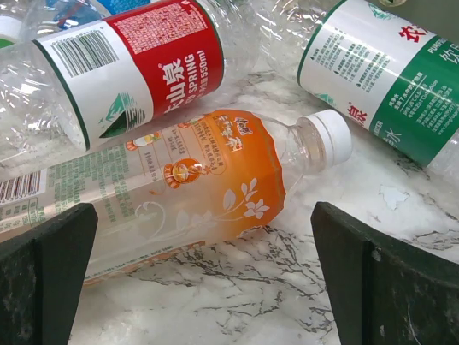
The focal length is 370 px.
Copying the photo's arrangement of the green-labelled bottle at column 417, row 84 and the orange-labelled bottle at column 136, row 187 onto a shelf, which side would the green-labelled bottle at column 417, row 84 occupy, right or left?
right

From the camera's view, which side of the green-labelled bottle at column 417, row 84, right or left, is nearer to the gripper?
left

If this photo were flipped left to right, which half would the orange-labelled bottle at column 136, row 187 appear in, right or left?
right

If you pan a magnifier upward starting at the photo's bottom edge, which of the green-labelled bottle at column 417, row 84 or the orange-labelled bottle at column 136, row 187 does it pass over first?
the orange-labelled bottle

